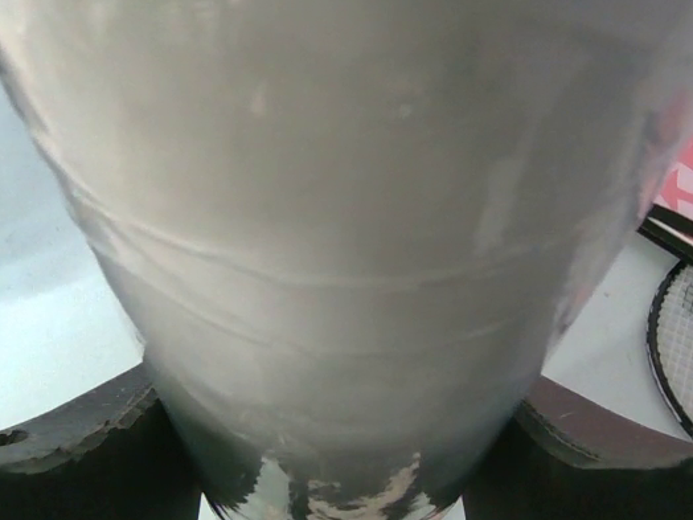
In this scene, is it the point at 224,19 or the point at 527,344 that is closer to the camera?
the point at 224,19

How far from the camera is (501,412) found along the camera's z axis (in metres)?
0.09

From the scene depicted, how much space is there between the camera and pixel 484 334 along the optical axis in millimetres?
67

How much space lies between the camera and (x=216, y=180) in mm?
52

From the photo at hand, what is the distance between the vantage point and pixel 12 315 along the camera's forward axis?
0.42m

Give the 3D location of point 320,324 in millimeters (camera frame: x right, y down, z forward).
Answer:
(-3, 7, 61)

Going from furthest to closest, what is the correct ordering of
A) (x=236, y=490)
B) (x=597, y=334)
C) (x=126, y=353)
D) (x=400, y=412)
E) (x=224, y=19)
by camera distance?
(x=597, y=334) → (x=126, y=353) → (x=236, y=490) → (x=400, y=412) → (x=224, y=19)

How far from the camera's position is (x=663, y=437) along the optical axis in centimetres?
7.5

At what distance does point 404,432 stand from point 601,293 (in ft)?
1.47

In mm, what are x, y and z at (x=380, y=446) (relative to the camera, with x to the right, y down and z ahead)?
(5, 26, 78)

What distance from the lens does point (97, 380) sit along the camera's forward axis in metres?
0.39

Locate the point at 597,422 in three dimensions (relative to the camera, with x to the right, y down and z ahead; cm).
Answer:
(3.6, 2.3, 8.2)

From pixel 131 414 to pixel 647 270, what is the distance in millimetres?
501

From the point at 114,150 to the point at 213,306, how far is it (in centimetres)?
1.9

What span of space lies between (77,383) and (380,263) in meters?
0.39

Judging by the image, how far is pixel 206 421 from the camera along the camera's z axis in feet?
0.27

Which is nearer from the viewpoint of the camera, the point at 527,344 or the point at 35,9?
the point at 35,9

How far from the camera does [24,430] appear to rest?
0.266 feet

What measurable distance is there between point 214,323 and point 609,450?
0.05 meters

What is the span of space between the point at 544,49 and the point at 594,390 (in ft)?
1.39

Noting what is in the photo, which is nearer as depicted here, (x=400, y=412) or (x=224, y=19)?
(x=224, y=19)

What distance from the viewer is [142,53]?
46mm

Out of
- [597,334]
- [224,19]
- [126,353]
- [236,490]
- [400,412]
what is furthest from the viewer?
[597,334]
